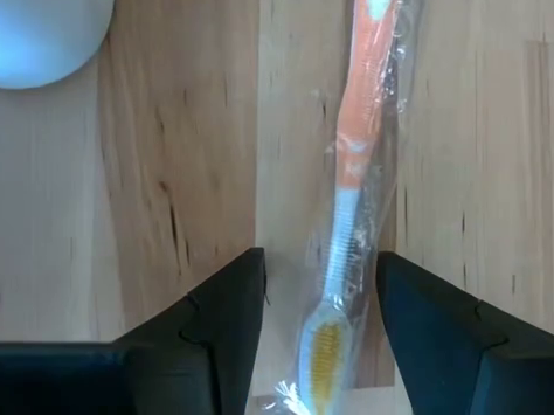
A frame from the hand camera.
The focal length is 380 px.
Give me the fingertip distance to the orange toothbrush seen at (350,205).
About 21 millimetres.
